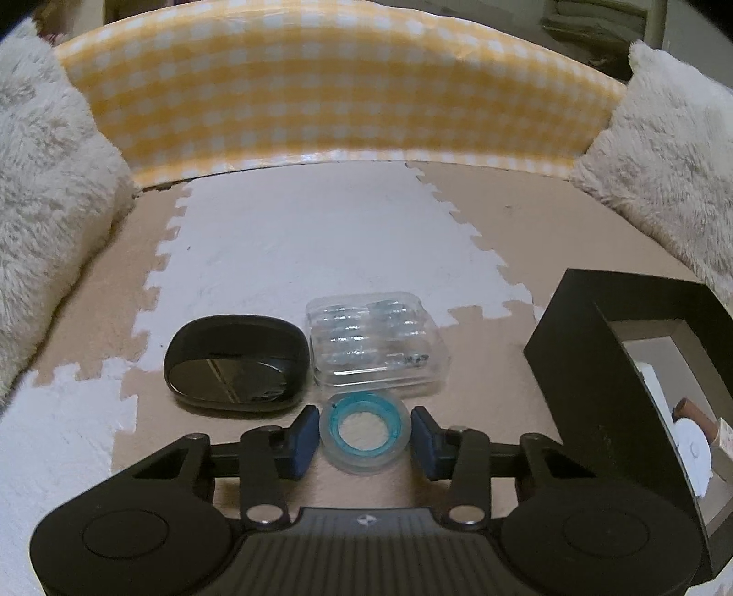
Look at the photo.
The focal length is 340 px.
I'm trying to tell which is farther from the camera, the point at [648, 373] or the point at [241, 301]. The point at [241, 301].
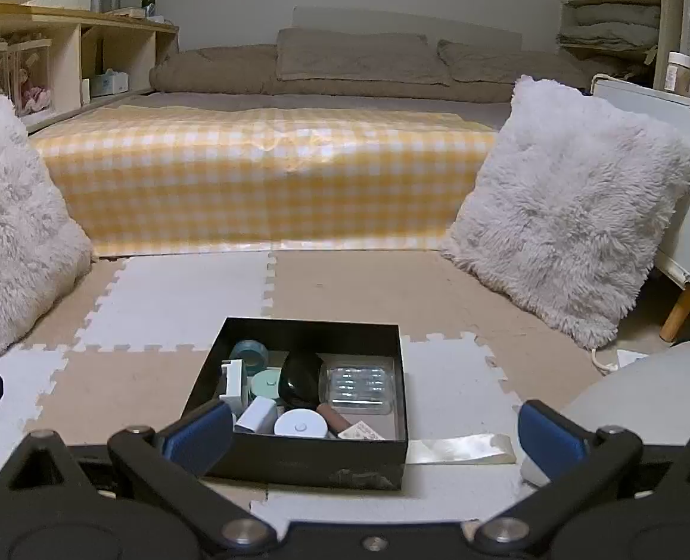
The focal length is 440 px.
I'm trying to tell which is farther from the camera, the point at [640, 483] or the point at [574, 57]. The point at [574, 57].
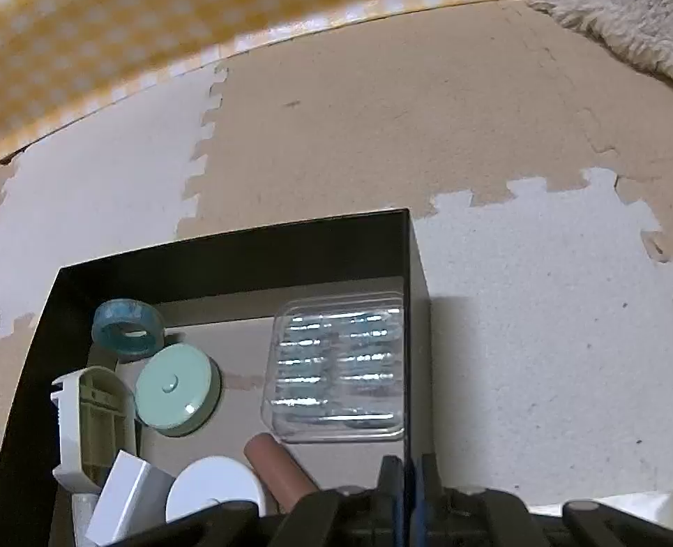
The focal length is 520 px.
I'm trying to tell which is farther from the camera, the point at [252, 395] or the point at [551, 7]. The point at [551, 7].
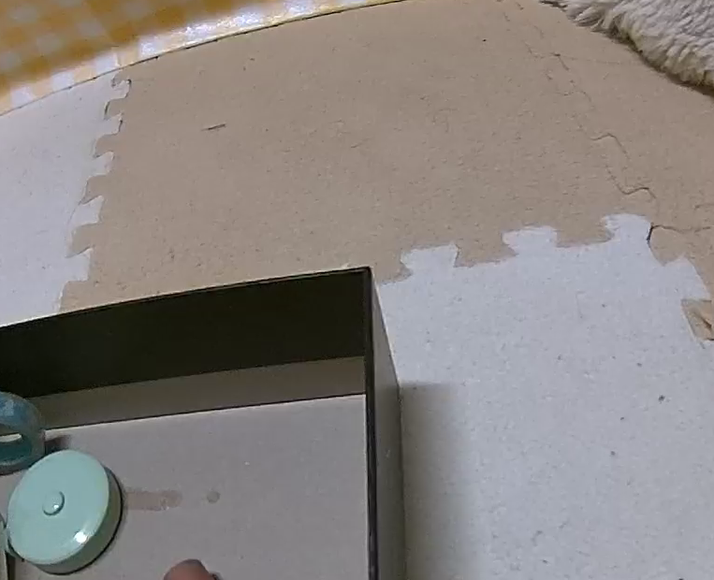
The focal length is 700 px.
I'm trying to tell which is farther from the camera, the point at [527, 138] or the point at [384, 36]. The point at [384, 36].
